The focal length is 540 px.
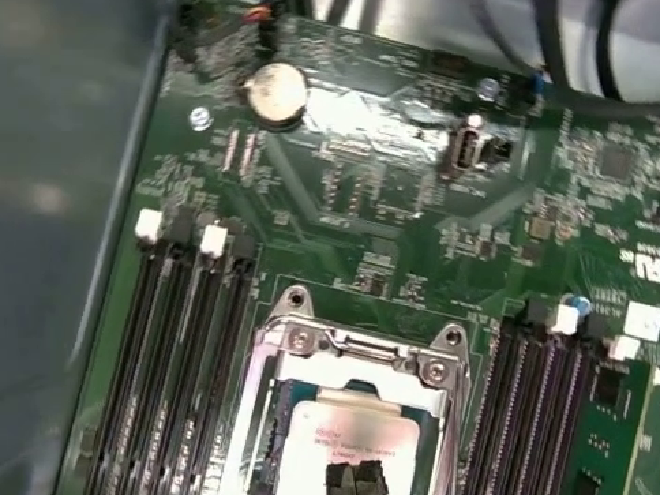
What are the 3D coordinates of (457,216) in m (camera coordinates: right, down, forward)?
(0.045, -0.011, 0.192)

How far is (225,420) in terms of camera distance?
0.590ft

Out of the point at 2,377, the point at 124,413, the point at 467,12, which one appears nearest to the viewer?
the point at 2,377

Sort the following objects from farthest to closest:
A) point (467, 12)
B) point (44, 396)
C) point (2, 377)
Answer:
point (467, 12) → point (44, 396) → point (2, 377)

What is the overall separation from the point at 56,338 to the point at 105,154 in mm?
57

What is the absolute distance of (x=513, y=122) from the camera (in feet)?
0.64

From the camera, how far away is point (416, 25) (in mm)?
210

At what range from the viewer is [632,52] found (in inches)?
8.44

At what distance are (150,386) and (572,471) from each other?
14.5 cm

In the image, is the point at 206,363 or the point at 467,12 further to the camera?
the point at 467,12

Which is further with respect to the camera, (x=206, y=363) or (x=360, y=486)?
(x=206, y=363)

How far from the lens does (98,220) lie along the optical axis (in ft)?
0.55

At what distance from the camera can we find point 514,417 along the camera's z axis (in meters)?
0.18

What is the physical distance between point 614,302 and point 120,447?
0.18 meters

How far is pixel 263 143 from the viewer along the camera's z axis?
0.19 metres

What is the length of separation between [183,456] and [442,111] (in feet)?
0.49

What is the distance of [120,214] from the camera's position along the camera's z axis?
18.0cm

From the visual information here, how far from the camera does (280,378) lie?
179mm

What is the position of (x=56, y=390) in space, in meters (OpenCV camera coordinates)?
(-0.085, 0.045, 0.164)

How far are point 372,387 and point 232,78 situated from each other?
0.12 m

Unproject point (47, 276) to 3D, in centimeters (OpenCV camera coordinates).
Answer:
(-7.5, 0.8, 14.2)

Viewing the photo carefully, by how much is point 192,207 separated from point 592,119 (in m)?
0.15
